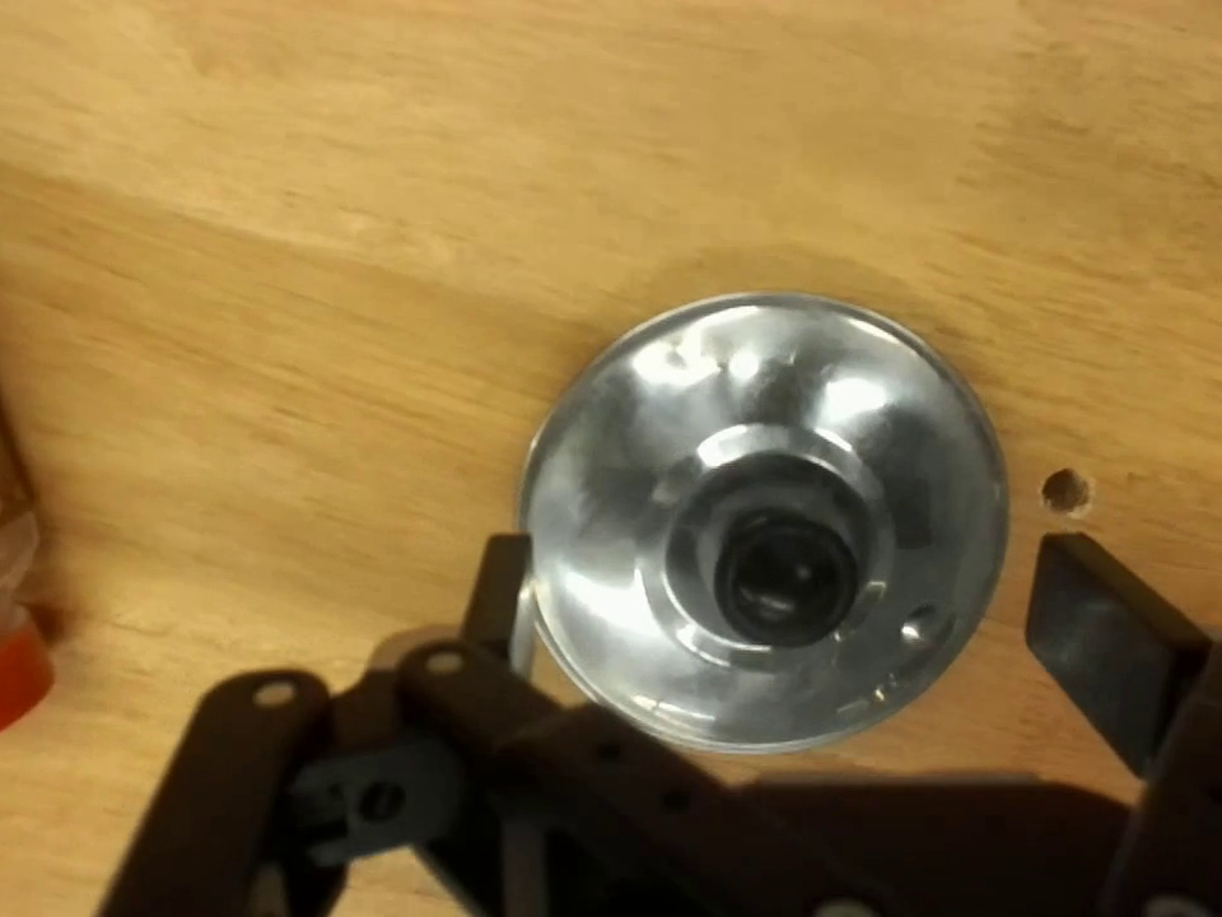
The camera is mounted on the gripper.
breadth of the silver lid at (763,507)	0.09 meters
